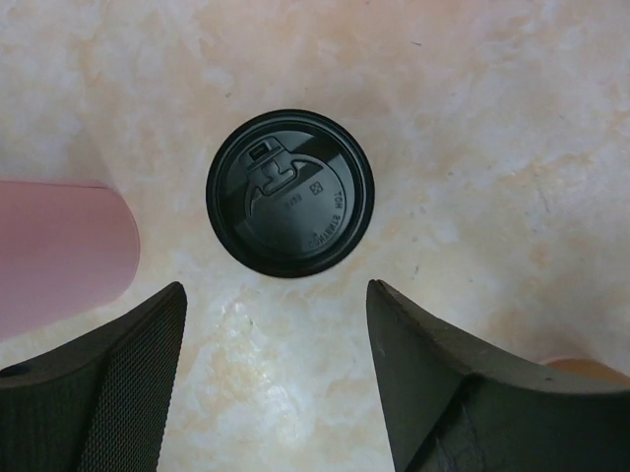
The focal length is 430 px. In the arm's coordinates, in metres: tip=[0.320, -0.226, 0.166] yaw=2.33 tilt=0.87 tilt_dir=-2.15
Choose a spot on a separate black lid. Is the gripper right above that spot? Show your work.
Separate black lid: at (290, 193)
Where the gripper would land: (321, 264)
Error right in the image ~ -0.017 m
Error up in the image ~ 0.042 m
Image right, in the arm's axes = (cos(yaw), sin(yaw)) = (cos(2.33), sin(2.33)) = (-0.688, 0.725)
Image up, in the arm's axes = (-sin(yaw), cos(yaw)) = (-0.725, -0.688)
Move = error right * image right + error up * image up = -0.017 * (-0.688, 0.725) + 0.042 * (-0.725, -0.688) = (-0.019, -0.041) m
Target = tip + move = (0.320, -0.226) + (-0.019, -0.041) = (0.301, -0.267) m
Length of the move = sqrt((-0.019)**2 + (-0.041)**2) = 0.045 m
Lined up (within 0.02 m)? 0.045 >= 0.02, so no
